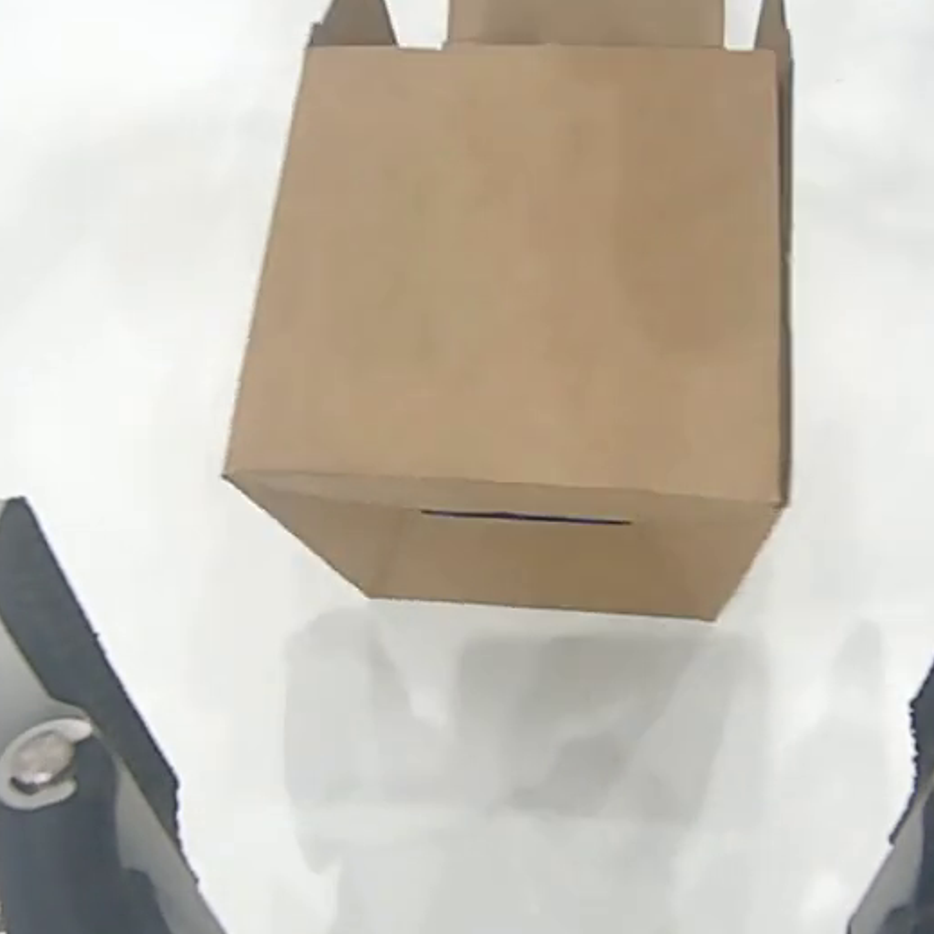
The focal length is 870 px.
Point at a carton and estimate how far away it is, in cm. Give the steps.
Pixel: (526, 283)
Edge pixels: (259, 281), (788, 290)
Apparent size = sqrt((788 - 259)^2 + (290 - 281)^2) = 529 px
Real size ≈ 8.2 cm
Depth = focal length * real size / apparent size = 870 * 8.2 / 529 = 13.5 cm
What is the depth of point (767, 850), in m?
0.18
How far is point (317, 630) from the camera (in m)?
0.20
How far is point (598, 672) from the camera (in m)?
0.19
